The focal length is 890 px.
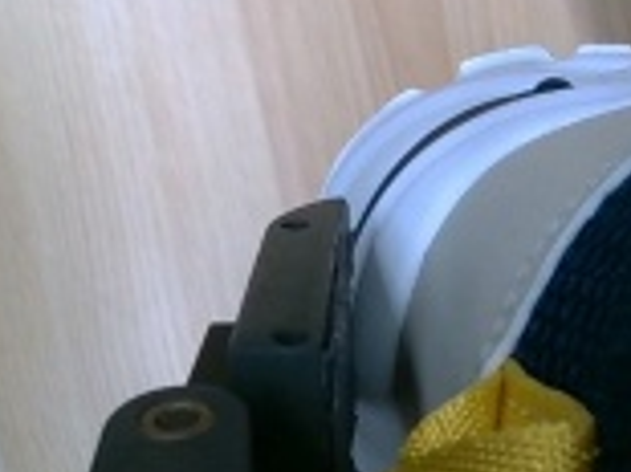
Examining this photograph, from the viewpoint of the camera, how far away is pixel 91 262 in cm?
21.8

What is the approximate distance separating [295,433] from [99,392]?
0.15 m

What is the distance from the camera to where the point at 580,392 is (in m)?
0.07

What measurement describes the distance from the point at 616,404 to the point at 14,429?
0.19 meters

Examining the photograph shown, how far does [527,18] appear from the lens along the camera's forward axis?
0.21 meters

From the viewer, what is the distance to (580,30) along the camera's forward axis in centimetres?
20.4

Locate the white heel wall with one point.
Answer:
(425,193)

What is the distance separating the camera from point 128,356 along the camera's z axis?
0.714ft

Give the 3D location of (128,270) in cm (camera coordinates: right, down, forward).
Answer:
(-4.4, 0.8, 21.7)

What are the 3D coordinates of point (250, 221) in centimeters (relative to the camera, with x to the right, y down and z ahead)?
(-1.5, -0.4, 21.4)

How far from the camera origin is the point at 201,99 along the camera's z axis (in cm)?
21.5

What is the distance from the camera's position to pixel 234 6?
0.21m

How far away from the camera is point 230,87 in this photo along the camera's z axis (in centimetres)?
21.4
